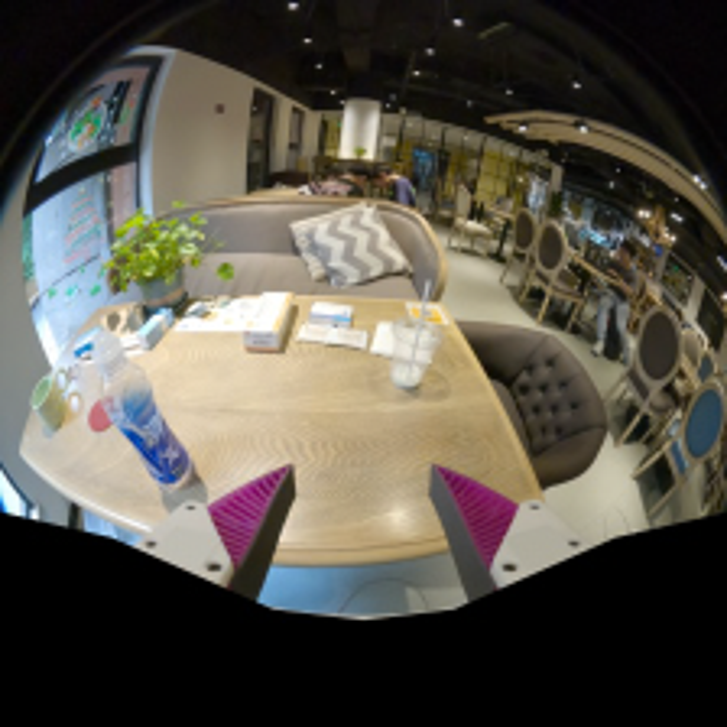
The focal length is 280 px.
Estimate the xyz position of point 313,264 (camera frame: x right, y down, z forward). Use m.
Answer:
(-0.258, -0.482, 1.333)

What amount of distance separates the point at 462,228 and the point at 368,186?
6.002ft

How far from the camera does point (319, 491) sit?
35.6 centimetres

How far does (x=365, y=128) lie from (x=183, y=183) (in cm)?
379.4

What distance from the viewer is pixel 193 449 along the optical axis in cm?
36.6

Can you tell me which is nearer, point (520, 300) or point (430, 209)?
point (520, 300)

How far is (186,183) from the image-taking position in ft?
5.369

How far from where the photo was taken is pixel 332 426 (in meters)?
0.444

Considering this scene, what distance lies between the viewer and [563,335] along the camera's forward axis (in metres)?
2.373

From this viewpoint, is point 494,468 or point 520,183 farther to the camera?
point 520,183

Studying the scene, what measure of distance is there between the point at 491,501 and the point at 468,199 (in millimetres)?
4138

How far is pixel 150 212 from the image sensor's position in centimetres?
133.8

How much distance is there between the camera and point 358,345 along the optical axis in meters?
0.607

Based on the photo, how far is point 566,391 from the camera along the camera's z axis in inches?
28.95

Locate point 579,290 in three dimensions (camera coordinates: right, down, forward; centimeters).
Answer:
(228.8, -76.4, 230.3)

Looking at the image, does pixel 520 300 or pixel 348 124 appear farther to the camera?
pixel 348 124

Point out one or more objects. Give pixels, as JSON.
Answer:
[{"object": "glass", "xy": [410, 352]}, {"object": "water bottle", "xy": [144, 426]}]

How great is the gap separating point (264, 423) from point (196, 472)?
0.139 metres
